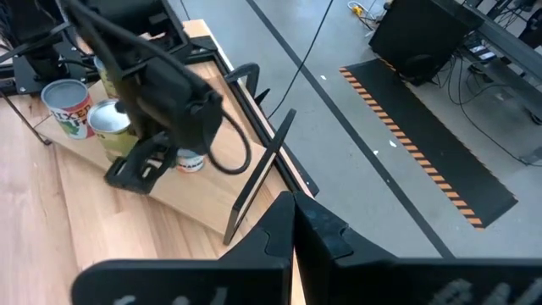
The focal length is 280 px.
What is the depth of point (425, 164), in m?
1.881
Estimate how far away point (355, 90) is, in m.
2.178
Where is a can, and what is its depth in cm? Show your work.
Pixel: (66, 98)
Opposite edges: (57, 119), (89, 96)
Apparent size = sqrt((89 - 57)^2 + (119 - 96)^2) = 39 px
True size ≈ 6.4 cm
Distance from the camera = focal length * true size / apparent size = 280 * 6.4 / 39 = 45.9 cm
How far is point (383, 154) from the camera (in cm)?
185.3
